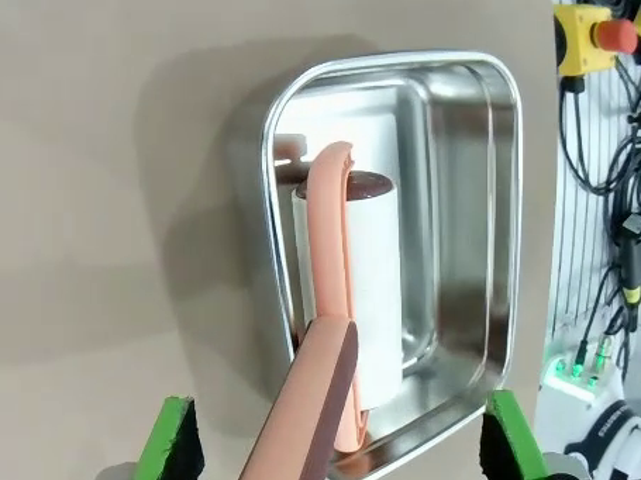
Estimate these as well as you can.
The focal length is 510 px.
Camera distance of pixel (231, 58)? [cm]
Roughly 19.9 cm.

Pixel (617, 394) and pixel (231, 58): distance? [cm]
Roughly 67.1 cm.

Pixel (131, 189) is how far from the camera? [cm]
Roughly 19.1 cm.

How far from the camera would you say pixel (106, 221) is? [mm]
Roughly 189 mm.

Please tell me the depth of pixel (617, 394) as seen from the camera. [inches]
Roughly 23.8 in.

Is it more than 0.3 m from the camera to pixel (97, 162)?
No.

